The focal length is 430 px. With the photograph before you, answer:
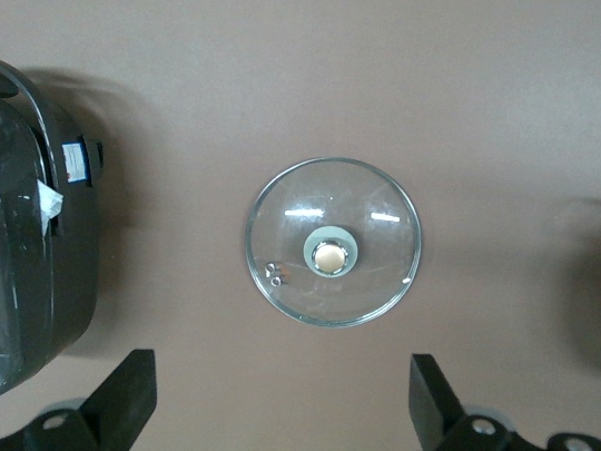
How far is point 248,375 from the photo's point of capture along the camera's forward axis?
2.151ft

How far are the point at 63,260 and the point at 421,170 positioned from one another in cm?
45.0

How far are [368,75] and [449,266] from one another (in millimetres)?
279

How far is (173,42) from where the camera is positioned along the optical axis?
558mm

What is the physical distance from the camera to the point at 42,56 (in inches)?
22.70

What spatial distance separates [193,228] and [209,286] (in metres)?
0.088

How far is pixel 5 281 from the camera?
1.462 feet

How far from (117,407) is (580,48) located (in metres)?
0.619

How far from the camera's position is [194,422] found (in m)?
0.682

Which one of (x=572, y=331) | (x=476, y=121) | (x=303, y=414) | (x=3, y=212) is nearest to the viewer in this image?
(x=3, y=212)

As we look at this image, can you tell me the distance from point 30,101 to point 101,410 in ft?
1.462

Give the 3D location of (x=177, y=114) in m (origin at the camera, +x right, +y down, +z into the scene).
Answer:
(-0.165, -0.150, 0.579)

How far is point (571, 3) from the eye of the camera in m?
0.505

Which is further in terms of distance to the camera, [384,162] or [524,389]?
[524,389]

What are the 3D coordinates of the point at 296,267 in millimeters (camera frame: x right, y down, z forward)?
(-5, 59, 611)

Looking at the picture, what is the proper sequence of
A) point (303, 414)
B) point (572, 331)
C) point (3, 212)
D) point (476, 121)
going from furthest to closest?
point (303, 414) > point (572, 331) > point (476, 121) > point (3, 212)

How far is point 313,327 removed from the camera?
629mm

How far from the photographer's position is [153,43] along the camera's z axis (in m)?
0.561

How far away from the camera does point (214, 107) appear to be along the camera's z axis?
1.878 feet

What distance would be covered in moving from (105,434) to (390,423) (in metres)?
0.615

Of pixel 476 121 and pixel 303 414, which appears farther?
pixel 303 414

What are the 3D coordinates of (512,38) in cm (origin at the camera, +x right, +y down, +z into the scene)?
(26.3, -23.2, 51.9)

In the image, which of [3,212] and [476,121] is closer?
[3,212]
